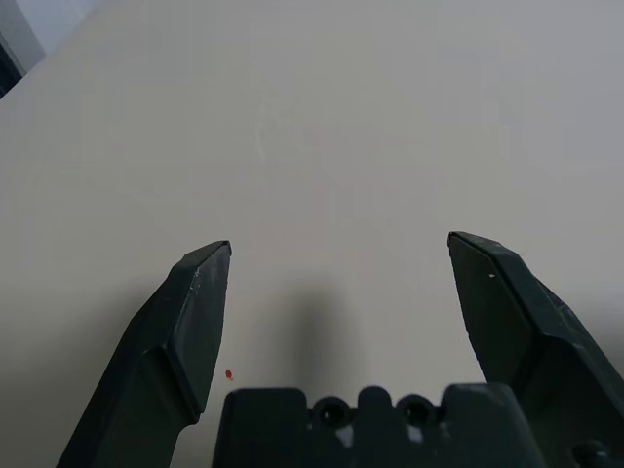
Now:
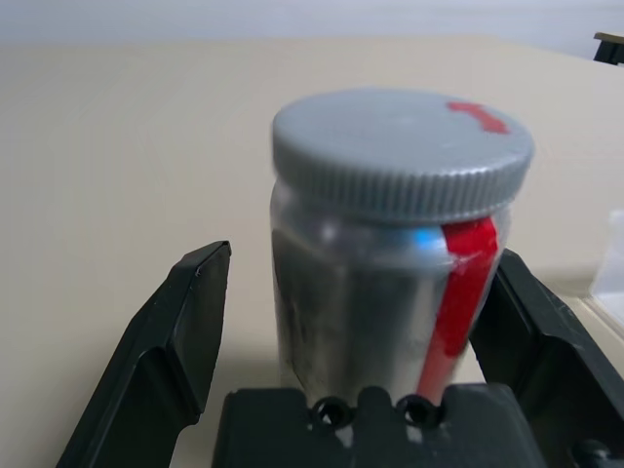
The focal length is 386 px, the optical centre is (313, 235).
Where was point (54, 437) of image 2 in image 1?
hidden
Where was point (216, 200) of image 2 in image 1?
[595, 153]
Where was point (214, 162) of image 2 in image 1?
[561, 101]
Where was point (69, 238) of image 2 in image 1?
[474, 179]
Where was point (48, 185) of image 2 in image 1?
[410, 112]
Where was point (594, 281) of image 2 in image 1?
out of view
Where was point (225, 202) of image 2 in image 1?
[607, 157]
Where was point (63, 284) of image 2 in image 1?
[503, 232]
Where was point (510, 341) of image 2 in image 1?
on the gripper
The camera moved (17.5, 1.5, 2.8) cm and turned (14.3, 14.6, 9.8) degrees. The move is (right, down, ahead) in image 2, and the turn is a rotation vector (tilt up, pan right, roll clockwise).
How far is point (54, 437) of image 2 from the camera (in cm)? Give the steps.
Same point in image 1: hidden, so can't triangulate
Depth by eye ≈ 13.1 cm
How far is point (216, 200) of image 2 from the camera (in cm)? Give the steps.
Same point in image 1: (595, 153)
Lens distortion: small
Without the rotation = (595, 153) rotated by (-14.3, -14.6, -9.8) degrees = (453, 223)
Shift in x = 453 − 216 = 237 px
Pixels from centre = 453 − 313 = 140 px
Depth = (focal length × move right − pixels from centre × move ahead) / shift = (386 × 17.5 − 140 × 2.8) / 237 = (6755 − 392) / 237 = 6363 / 237 = 26.8 cm
